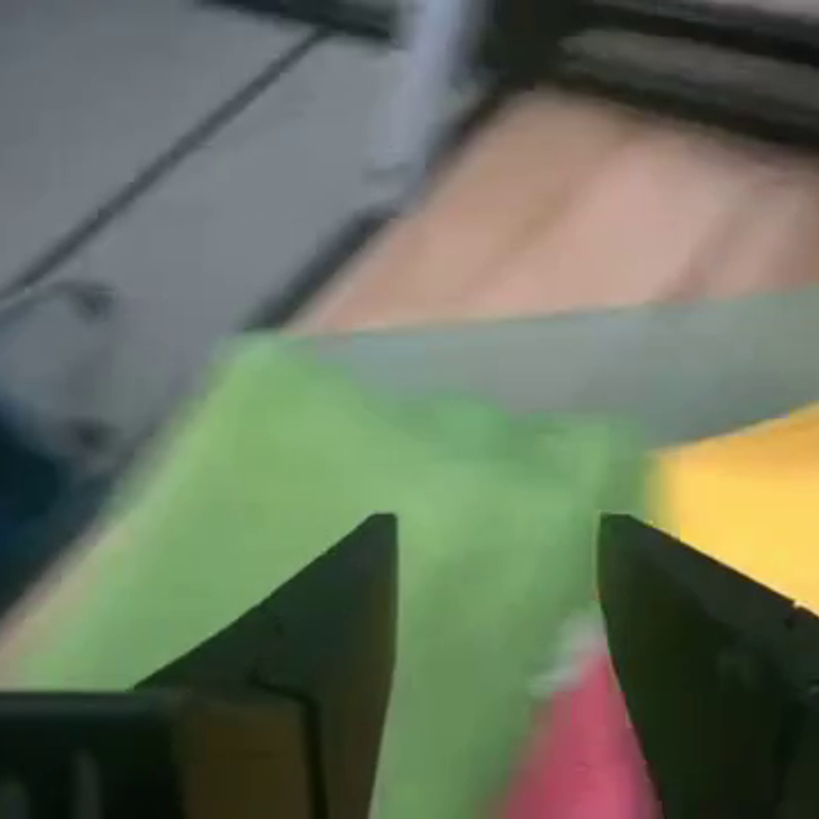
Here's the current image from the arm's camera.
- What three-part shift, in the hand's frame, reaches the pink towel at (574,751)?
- 0.029 meters right / 0.100 meters down / 0.058 meters forward
